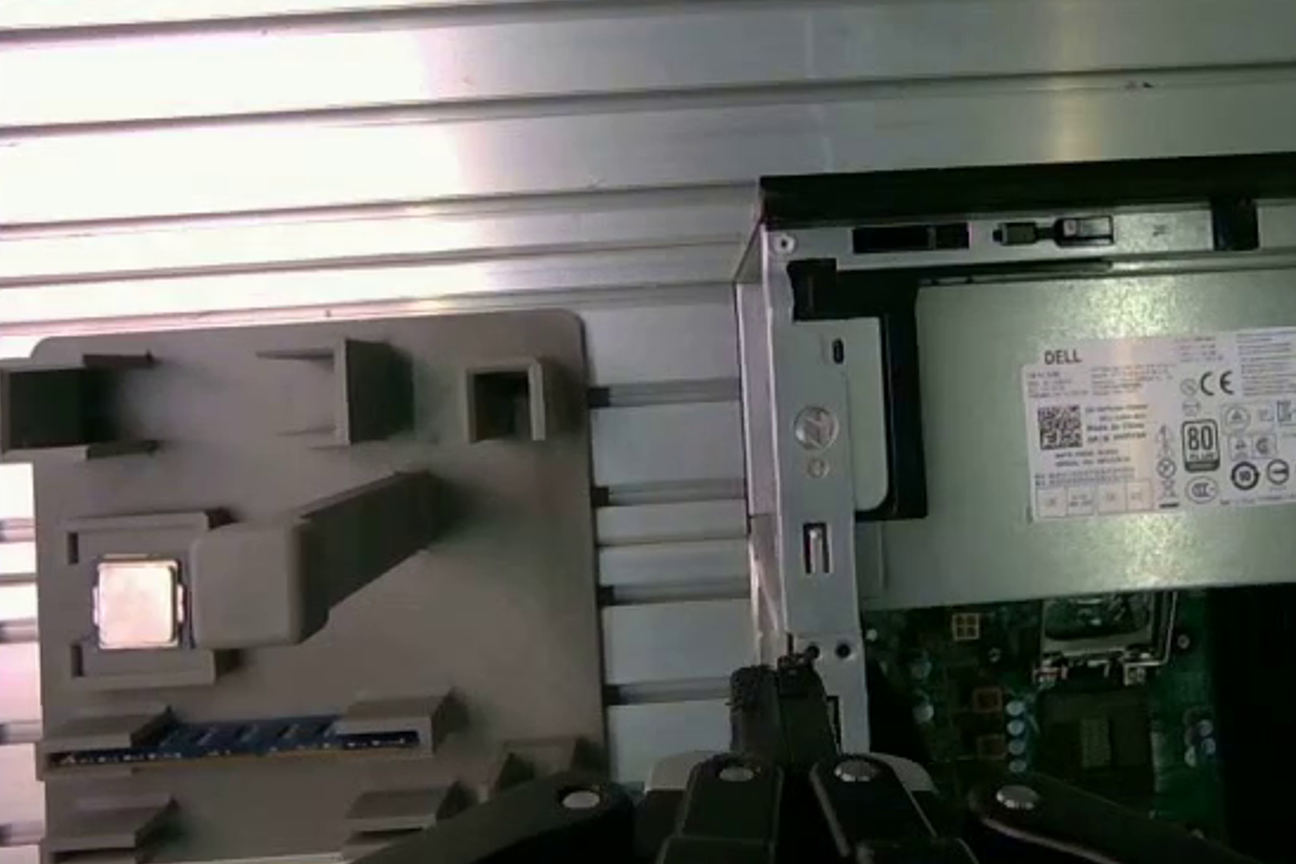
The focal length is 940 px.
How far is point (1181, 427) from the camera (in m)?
0.22
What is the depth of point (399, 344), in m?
0.37
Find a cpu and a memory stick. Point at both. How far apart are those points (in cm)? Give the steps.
Cpu: at (138, 600), depth: about 35.3 cm
Memory stick: at (259, 734), depth: about 35.1 cm
Gap across the image: about 6.9 cm
Depth gap = 35.3 - 35.1 = 0.2 cm
Straight-line distance = sqrt(gap across the image^2 + depth gap^2) = sqrt(6.9^2 + 0.2^2) = 6.9 cm
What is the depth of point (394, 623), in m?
0.37
